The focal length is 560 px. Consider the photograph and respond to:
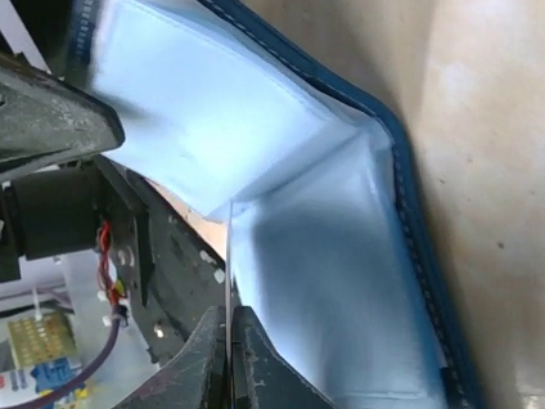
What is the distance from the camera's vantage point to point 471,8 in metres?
0.11

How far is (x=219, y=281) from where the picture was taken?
0.25 m

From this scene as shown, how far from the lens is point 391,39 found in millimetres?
130

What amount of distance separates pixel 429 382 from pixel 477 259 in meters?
0.03

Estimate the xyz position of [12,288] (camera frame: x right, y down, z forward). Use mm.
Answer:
(-350, 113, 725)

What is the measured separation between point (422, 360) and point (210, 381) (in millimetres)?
54

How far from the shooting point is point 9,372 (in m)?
0.69

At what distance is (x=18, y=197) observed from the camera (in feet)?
1.20

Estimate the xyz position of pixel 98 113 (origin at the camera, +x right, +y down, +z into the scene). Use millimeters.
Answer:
(-50, -26, 158)

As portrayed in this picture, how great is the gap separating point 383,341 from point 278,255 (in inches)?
1.90

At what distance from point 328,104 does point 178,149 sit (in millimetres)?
59

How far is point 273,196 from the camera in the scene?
0.553 ft

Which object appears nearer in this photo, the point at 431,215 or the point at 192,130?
the point at 431,215

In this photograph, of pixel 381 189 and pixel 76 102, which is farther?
pixel 76 102

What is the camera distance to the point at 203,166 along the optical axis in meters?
0.17

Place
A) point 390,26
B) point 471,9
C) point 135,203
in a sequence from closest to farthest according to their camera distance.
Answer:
point 471,9
point 390,26
point 135,203

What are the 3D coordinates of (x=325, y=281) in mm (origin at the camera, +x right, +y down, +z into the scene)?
(14, 21, 151)

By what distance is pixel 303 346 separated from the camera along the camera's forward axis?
0.16 meters

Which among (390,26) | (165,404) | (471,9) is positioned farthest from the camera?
(390,26)

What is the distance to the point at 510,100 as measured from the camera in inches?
4.15

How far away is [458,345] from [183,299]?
0.20 metres

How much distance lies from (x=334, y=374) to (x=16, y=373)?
26.18 inches

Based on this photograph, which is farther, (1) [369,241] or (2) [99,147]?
(2) [99,147]
